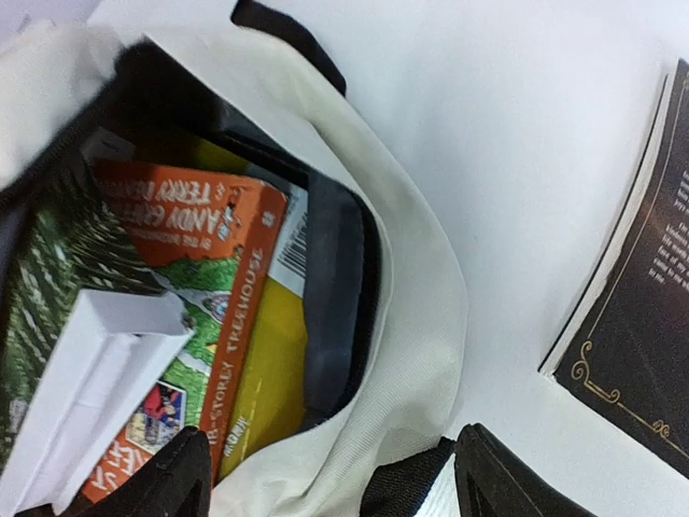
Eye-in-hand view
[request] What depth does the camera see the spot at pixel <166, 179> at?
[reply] ~16.2 cm
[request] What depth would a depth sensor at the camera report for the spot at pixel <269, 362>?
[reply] ~15.5 cm
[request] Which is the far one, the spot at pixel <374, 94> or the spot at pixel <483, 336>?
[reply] The spot at pixel <374, 94>
